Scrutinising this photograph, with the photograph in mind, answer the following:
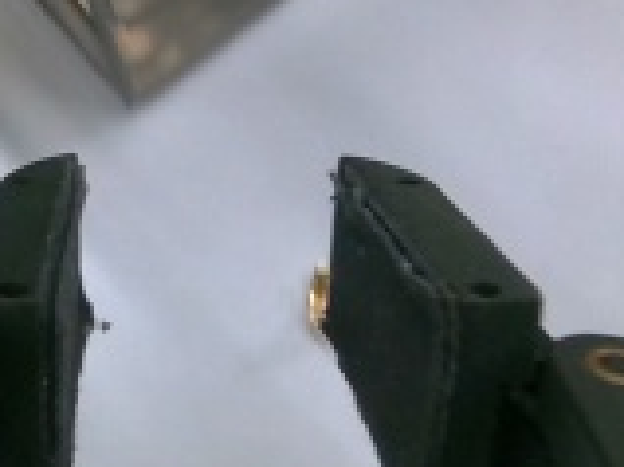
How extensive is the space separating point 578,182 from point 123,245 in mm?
98

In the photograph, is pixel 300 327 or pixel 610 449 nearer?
pixel 610 449

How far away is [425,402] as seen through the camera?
0.079 meters

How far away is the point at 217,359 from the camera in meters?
0.182

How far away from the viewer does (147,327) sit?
183 millimetres

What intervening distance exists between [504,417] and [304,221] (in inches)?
4.52

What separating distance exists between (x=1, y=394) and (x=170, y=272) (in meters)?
0.115

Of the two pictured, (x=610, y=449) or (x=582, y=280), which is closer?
(x=610, y=449)

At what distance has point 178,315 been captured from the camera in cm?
18.4

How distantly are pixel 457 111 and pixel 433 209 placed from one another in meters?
0.109

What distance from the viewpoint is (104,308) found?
0.184 metres

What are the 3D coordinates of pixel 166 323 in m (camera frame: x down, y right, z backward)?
(0.020, -0.032, -0.184)

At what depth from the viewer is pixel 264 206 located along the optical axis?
0.191 meters

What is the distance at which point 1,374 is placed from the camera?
71 mm

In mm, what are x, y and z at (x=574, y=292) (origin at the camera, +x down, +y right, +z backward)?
(11, 51, -188)

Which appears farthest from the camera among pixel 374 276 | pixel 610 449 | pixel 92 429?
pixel 92 429

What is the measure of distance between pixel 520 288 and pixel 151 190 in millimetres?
126

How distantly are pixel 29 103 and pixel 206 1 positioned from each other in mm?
51

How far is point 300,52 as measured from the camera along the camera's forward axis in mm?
200

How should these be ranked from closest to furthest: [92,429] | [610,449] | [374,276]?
[610,449] → [374,276] → [92,429]

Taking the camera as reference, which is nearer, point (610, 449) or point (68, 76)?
point (610, 449)

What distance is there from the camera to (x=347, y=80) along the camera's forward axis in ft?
0.652

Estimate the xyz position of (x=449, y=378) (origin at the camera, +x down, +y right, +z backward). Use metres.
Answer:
(0.012, 0.011, -0.077)
